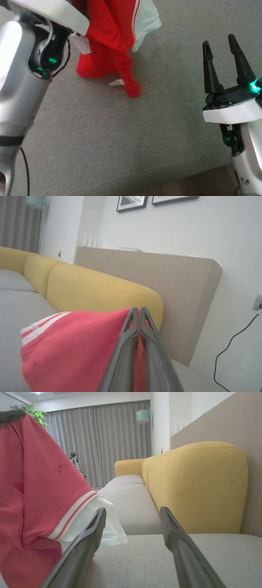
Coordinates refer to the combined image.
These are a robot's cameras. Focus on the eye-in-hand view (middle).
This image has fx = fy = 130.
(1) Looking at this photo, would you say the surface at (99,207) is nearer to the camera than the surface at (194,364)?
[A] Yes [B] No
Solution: B
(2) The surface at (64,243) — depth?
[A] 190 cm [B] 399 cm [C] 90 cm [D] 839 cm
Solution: A
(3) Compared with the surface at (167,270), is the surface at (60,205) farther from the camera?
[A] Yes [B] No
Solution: A
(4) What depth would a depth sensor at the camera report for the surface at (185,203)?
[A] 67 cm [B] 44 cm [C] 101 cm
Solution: C
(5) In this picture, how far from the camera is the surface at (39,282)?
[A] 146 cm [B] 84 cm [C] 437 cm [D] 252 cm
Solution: A
